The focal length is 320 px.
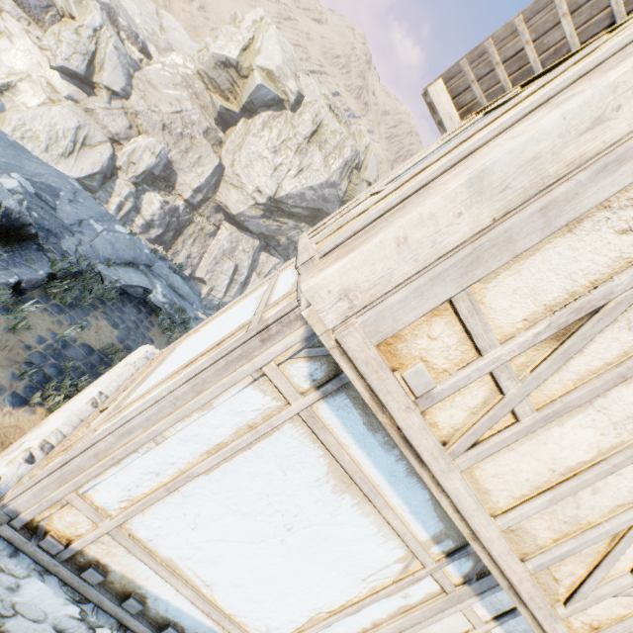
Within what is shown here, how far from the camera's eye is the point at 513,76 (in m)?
4.51

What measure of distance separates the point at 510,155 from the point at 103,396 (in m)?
4.57

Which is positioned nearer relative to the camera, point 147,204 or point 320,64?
point 147,204

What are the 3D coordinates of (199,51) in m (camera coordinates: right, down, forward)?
(-10.86, -24.52, 29.33)

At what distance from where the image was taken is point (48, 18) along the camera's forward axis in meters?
21.2

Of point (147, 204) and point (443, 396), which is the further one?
point (147, 204)

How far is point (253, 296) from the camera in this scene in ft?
13.7

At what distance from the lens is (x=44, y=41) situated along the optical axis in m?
20.8

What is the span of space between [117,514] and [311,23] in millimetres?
97791

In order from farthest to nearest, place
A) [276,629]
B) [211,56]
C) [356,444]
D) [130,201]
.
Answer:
[211,56] > [130,201] > [276,629] > [356,444]

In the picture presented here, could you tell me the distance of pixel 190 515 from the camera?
248 cm

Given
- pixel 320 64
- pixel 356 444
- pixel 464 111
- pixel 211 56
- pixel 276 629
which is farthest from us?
pixel 320 64

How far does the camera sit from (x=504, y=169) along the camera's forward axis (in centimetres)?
133

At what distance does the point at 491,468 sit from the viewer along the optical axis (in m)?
1.74

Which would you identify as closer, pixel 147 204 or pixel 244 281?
pixel 147 204

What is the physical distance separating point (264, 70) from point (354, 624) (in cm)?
3654

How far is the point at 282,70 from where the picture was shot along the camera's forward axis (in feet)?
96.0

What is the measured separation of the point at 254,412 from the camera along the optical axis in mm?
2238

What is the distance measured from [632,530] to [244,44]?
3865 cm

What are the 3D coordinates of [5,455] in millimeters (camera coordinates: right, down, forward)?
(-2787, 1245, 2836)

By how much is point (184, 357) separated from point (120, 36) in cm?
3411

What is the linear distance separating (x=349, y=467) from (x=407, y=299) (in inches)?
61.6

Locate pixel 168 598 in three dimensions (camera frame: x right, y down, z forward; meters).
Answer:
(-1.27, 2.43, 2.73)
